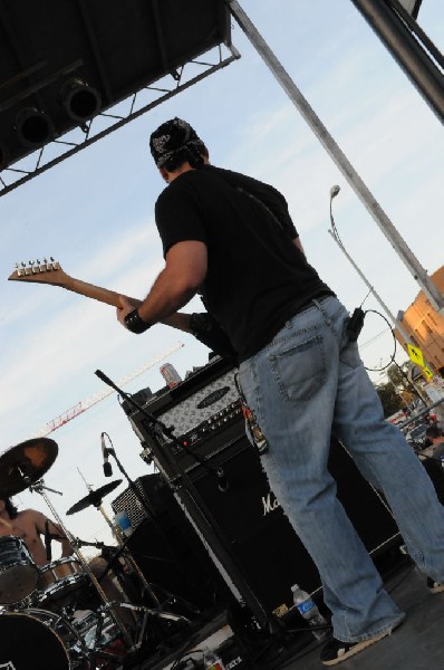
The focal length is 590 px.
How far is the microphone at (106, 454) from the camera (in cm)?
456.2
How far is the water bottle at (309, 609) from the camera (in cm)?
286.9
